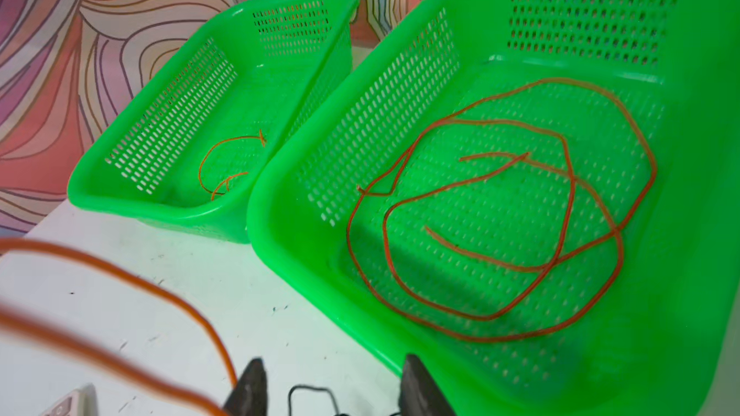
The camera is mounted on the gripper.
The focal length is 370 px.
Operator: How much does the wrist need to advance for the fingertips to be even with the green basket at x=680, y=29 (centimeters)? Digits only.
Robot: 26.7
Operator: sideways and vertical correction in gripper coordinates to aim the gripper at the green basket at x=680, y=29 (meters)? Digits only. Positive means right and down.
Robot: (0.293, -0.044)
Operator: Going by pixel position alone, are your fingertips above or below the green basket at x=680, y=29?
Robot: below
